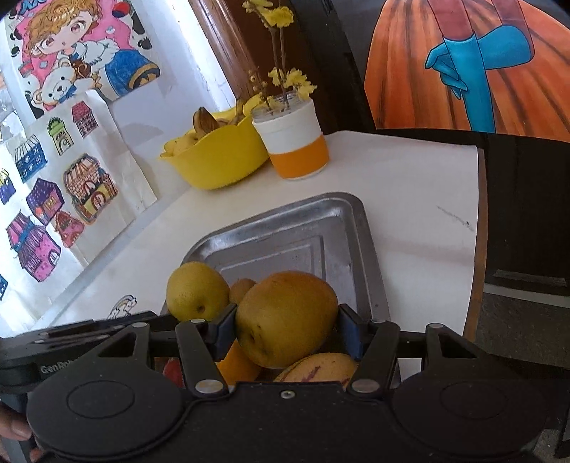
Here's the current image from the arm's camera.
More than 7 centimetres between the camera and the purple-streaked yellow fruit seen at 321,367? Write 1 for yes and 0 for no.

1

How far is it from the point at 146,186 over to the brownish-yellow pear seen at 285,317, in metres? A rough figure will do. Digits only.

0.42

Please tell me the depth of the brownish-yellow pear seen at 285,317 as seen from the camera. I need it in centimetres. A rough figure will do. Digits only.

11

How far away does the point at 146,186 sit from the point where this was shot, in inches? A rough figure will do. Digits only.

16

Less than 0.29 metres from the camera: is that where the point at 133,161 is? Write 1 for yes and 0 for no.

0

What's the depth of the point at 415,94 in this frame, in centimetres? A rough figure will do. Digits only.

46

